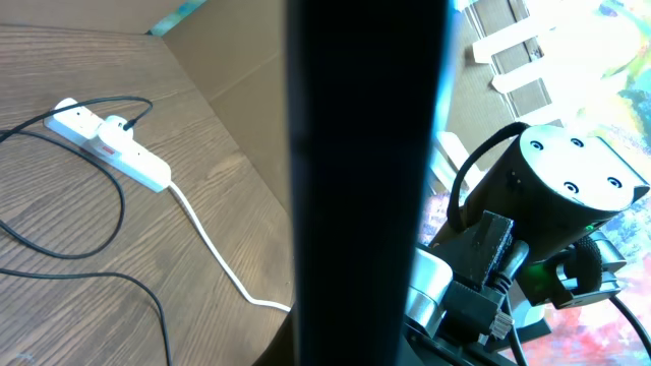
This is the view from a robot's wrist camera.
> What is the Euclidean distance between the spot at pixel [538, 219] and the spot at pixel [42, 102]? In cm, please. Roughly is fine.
65 cm.
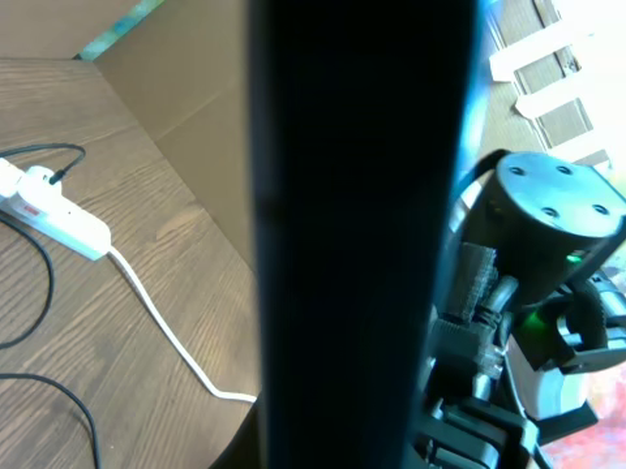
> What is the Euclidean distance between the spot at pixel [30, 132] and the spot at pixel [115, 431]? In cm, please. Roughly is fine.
46 cm.
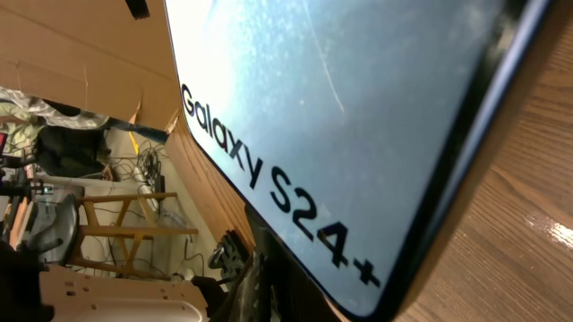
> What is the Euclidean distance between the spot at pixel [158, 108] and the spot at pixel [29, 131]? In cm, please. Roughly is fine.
352 cm.
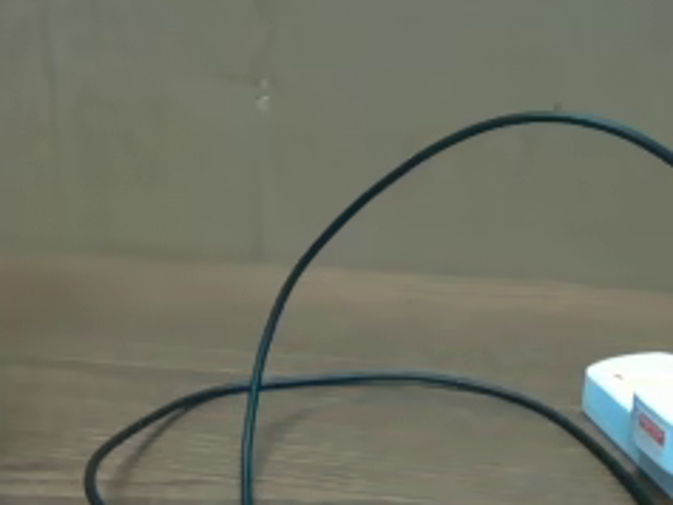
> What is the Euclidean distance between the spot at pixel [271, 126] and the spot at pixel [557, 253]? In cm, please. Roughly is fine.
21 cm.
